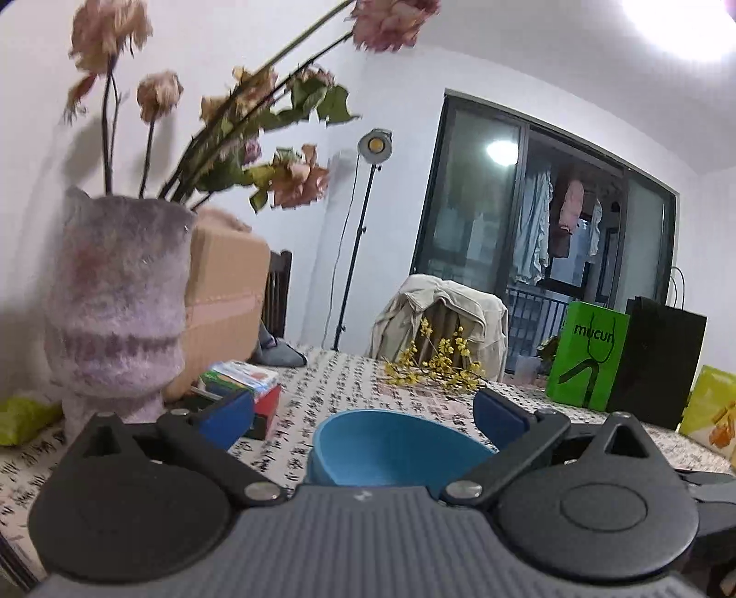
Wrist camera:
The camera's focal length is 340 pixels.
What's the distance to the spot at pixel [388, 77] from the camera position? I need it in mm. 2116
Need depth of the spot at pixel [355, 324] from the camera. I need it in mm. 2162
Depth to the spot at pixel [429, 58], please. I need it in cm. 208.8
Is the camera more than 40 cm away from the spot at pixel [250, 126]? no
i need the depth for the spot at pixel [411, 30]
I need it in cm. 23.1
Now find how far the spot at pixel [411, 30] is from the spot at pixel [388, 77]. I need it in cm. 237.4
